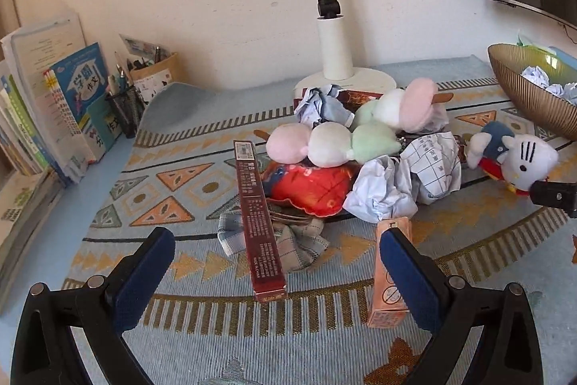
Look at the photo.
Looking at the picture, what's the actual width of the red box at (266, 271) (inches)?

around 0.7 in

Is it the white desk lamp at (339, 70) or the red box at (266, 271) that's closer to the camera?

the red box

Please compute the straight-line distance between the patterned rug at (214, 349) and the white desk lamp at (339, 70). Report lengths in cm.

around 38.3 cm

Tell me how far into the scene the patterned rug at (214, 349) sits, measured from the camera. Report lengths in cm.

around 12.3 cm

